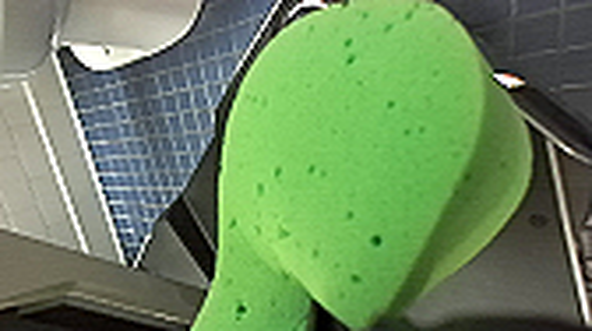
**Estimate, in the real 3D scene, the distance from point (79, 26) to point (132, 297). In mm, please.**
I get 509 millimetres.

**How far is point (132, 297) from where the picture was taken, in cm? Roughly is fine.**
It's about 26 centimetres away.

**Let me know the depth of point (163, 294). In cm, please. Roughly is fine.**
I'd estimate 27 centimetres.

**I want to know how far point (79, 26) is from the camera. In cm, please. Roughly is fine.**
Roughly 53 centimetres.

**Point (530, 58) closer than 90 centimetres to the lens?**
yes

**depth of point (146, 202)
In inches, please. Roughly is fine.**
Depth: 38 inches.

